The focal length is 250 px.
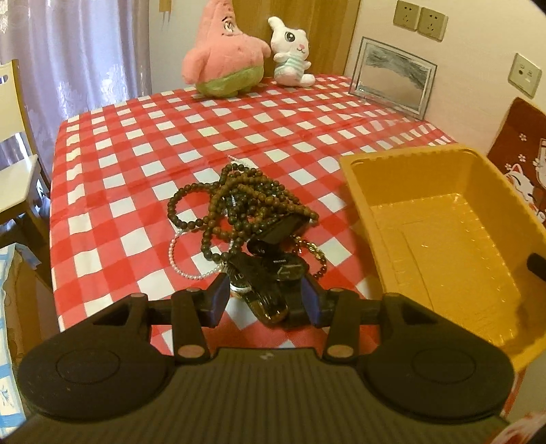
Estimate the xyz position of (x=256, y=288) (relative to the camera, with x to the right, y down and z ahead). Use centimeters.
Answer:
(-0.7, 4.9, 17.2)

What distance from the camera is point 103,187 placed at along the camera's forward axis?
0.265 metres

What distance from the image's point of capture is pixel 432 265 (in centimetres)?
23.5

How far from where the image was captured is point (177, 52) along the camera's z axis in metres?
0.674

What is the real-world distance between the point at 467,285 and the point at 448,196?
14.1 cm

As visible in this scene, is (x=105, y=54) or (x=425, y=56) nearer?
(x=425, y=56)

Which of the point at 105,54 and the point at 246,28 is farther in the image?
the point at 105,54

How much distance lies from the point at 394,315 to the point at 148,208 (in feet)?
0.822

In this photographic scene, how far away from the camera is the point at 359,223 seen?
283 mm

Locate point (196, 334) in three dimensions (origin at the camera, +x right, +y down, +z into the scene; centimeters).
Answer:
(-2.1, 3.6, 6.9)

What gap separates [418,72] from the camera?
50.3 centimetres

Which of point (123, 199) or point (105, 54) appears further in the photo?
point (105, 54)

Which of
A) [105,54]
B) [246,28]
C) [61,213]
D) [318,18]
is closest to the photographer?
[61,213]

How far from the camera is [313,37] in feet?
1.988

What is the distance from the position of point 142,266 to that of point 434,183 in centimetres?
36.3

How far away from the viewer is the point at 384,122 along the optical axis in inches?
19.76

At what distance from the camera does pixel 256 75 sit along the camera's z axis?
1.572 feet

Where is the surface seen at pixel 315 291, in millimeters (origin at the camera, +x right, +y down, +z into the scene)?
(22, 34, 110)

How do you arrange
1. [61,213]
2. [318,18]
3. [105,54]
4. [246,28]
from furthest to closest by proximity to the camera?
[105,54], [318,18], [246,28], [61,213]

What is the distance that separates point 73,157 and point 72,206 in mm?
120

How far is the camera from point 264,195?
25.2 centimetres

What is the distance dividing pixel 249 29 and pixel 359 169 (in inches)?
18.76

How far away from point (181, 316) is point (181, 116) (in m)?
0.414
